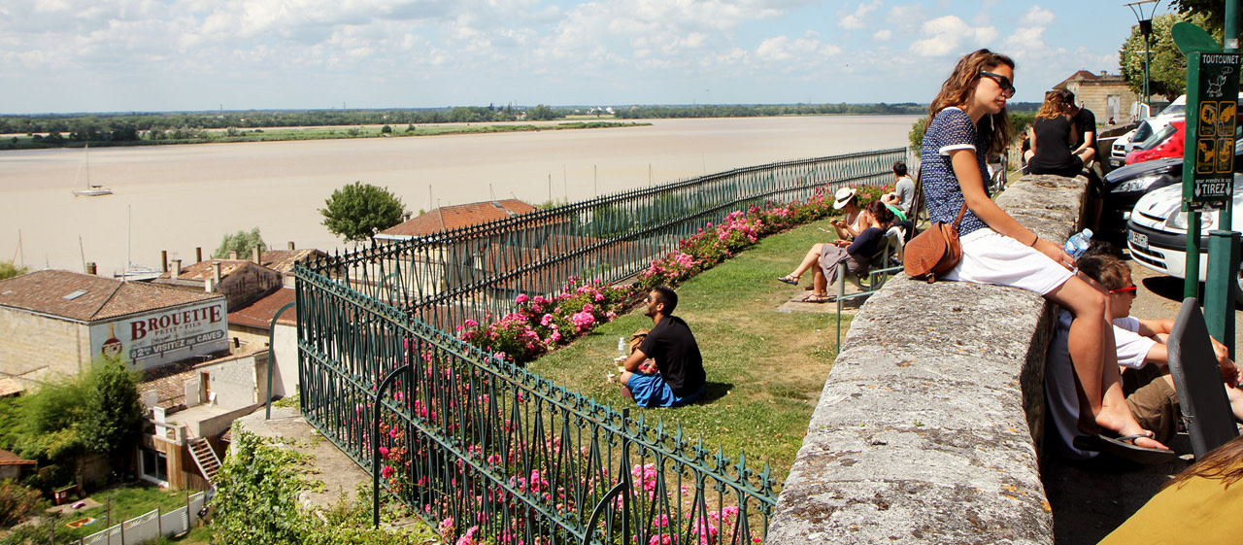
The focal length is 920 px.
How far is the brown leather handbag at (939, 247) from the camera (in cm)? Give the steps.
Edge pixels: (904, 251), (967, 208)
Actual size ≈ 32.2 cm
Apparent size = √((967 − 904)² + (251 − 208)²) = 76 px
Distance = focal length × actual size / apparent size = 920 × 32.2 / 76 = 389.8 cm
